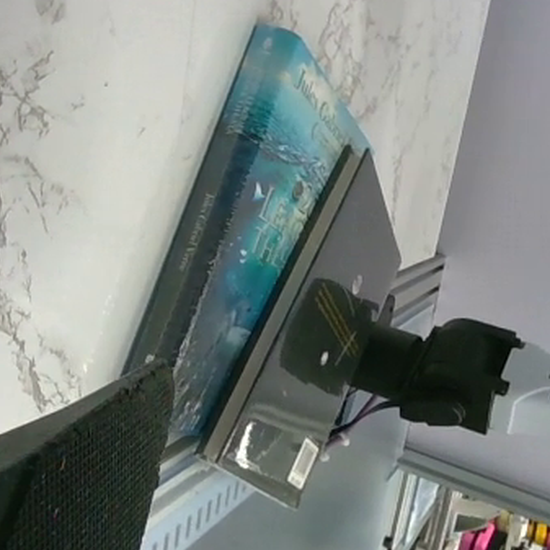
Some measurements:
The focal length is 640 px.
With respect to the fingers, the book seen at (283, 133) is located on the left.
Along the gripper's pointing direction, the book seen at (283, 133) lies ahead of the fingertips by 20.4 centimeters.
